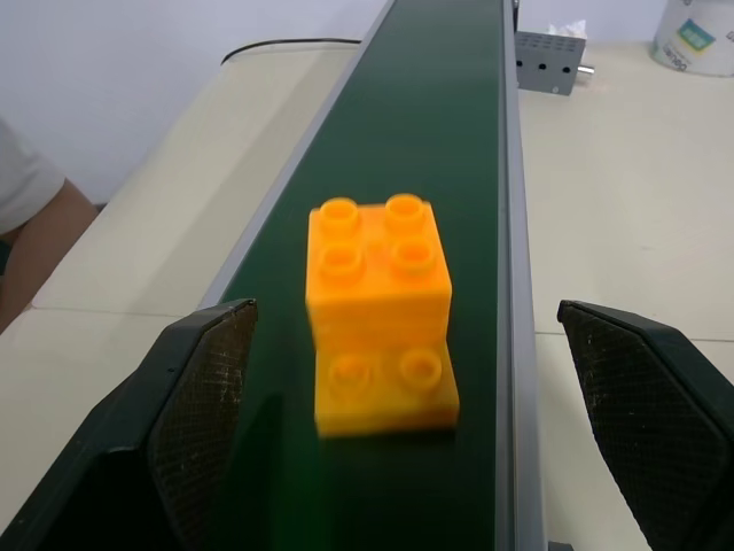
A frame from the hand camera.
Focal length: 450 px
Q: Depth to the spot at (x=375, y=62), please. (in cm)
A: The camera is 23.9 cm from the spot at (x=375, y=62).
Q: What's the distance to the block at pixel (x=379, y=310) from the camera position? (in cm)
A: The block at pixel (x=379, y=310) sits about 9.2 cm away.
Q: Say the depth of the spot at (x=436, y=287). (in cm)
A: 8.9 cm, roughly.
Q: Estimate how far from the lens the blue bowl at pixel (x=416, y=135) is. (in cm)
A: I can't find the blue bowl in this picture.
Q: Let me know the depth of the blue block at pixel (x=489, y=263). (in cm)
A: I don't see any blue block in this image.
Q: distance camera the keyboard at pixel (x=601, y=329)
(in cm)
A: I'd need a view that shows the keyboard, and this one doesn't.
